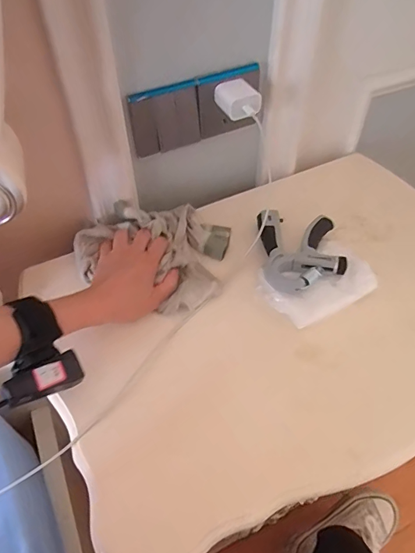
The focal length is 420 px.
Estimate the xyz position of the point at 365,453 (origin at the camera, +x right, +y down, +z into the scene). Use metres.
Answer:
(0.148, 0.167, 0.399)

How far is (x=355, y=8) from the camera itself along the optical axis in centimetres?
53.0

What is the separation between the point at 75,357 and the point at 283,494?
23.0 cm

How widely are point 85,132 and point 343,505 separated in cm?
79.7

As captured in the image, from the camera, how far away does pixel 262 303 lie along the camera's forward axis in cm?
48.4

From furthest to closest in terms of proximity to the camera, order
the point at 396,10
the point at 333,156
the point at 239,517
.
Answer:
the point at 333,156
the point at 396,10
the point at 239,517

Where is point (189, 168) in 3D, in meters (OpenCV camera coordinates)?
(-0.026, -0.155, 0.600)

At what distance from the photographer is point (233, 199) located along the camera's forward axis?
627 mm

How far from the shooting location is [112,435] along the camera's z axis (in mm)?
416

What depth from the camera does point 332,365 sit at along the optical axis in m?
0.456

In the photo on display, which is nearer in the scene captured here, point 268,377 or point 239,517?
point 239,517

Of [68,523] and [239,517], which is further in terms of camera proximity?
[68,523]

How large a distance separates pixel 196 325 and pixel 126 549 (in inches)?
8.71

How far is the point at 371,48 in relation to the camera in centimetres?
58.2

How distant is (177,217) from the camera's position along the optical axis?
57.1 centimetres

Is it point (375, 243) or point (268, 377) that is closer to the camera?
point (268, 377)

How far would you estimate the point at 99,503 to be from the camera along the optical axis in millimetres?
383

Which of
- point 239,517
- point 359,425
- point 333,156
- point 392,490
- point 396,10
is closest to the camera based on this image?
point 239,517

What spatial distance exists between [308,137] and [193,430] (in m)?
0.453

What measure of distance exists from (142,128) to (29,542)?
0.490 meters

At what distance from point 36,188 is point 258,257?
303 mm

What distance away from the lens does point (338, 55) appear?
0.560 meters

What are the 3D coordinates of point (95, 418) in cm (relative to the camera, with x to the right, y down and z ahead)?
(-11.1, 14.1, 41.9)
